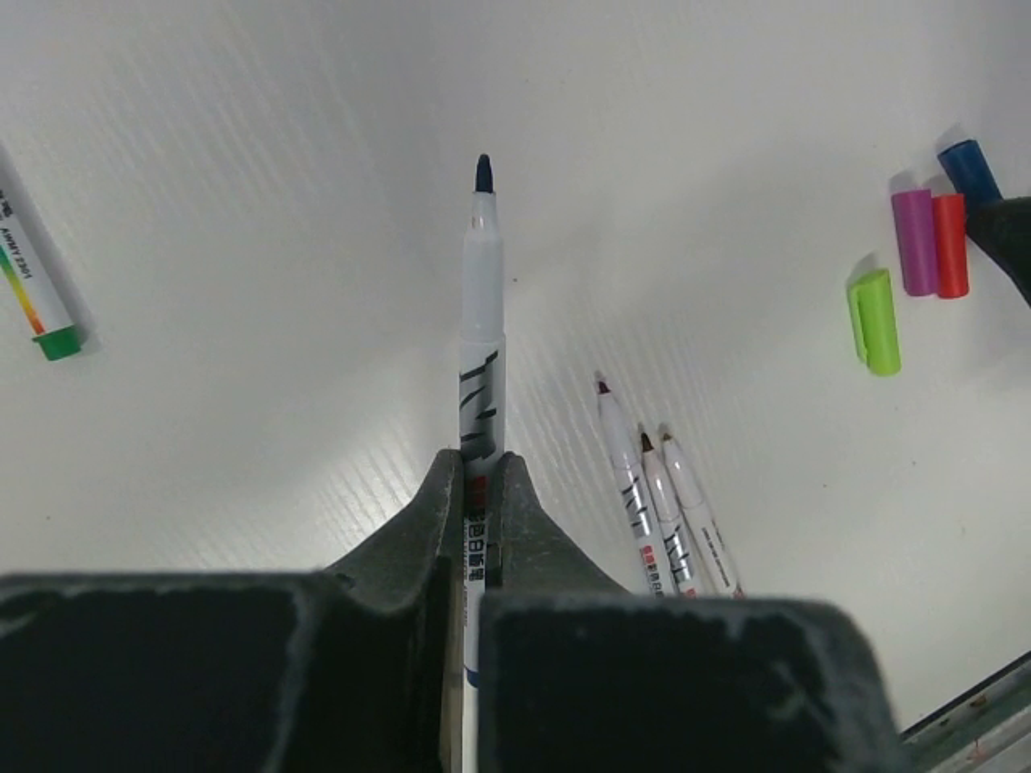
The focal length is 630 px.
Q: Moving sideways, through which edge could the green cap at (872, 306) leave the frame only after the longer trip: right or left?
A: Left
Q: Suppose the picture is drawn on a screen starting at its top row. Which shows up first, the green cap at (872, 306) or the blue cap at (964, 161)?
A: The blue cap
